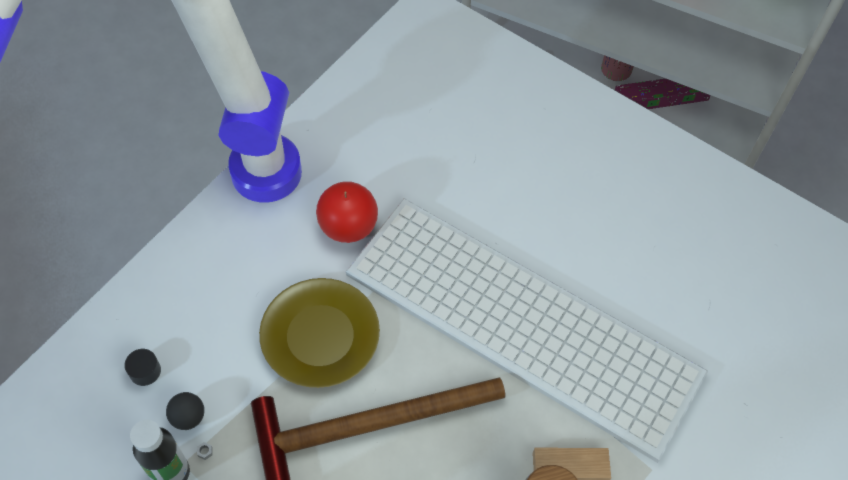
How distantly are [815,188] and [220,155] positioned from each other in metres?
1.46

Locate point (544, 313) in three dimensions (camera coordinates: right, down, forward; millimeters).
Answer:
(147, 89, 1215)

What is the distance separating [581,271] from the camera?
1261 millimetres

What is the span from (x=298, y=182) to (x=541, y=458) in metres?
0.48

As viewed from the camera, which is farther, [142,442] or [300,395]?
[300,395]

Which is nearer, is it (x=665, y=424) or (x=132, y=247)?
(x=665, y=424)

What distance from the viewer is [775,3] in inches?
69.48

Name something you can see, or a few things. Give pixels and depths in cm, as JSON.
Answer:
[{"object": "block", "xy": [576, 461], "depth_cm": 111.8}, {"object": "ball", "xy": [185, 411], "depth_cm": 111.5}]

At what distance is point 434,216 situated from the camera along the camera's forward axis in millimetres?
1280

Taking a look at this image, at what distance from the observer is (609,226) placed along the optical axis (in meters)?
1.29

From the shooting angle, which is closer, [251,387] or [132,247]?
[251,387]

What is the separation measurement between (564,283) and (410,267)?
0.19 meters

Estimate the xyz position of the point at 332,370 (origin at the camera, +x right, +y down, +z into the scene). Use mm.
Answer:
(-108, 154, 1176)

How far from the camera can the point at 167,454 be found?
3.392 ft

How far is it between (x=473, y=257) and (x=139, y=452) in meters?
0.46

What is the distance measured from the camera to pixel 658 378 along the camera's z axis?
3.859 feet

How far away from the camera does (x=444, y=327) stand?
1.20m

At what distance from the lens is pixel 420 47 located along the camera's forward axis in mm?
1438
